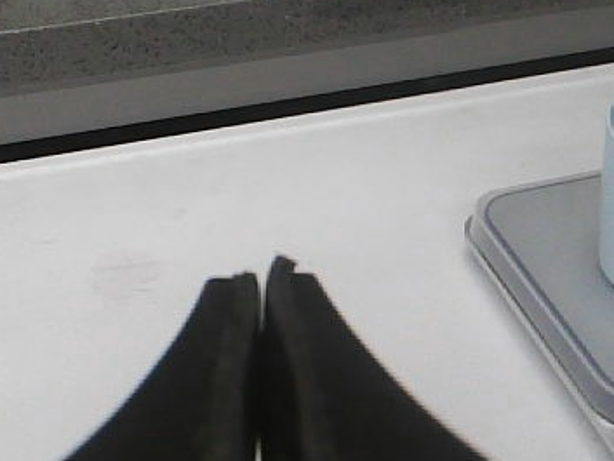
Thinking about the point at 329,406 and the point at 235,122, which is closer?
the point at 329,406

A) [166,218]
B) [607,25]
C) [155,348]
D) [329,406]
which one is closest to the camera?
[329,406]

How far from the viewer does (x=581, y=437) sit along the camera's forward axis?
1.300ft

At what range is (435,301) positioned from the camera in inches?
18.06

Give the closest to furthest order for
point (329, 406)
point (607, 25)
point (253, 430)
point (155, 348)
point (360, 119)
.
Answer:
point (329, 406)
point (253, 430)
point (155, 348)
point (360, 119)
point (607, 25)

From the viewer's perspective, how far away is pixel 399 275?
47.5 centimetres

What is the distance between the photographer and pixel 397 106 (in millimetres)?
605

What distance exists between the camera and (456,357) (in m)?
0.431

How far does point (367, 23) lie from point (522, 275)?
0.220m

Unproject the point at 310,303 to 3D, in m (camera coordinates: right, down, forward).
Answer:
(0.000, 0.009, 0.112)

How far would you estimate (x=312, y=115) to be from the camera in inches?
23.53

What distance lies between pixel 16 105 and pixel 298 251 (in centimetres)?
21.1

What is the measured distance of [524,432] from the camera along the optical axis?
0.398 metres

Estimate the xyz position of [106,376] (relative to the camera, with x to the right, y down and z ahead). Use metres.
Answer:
(-0.098, 0.071, 0.424)

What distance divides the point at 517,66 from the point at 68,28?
330 millimetres

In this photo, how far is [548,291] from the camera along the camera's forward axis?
16.26 inches

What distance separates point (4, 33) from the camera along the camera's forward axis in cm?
50.0

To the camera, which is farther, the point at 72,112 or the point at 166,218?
the point at 72,112

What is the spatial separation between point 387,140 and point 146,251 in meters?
0.183

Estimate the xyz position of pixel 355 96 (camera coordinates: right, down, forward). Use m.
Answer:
(0.036, -0.097, 0.614)

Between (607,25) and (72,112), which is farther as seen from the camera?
(607,25)

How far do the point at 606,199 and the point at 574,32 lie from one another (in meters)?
0.276

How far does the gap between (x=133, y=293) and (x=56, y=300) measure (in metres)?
0.041
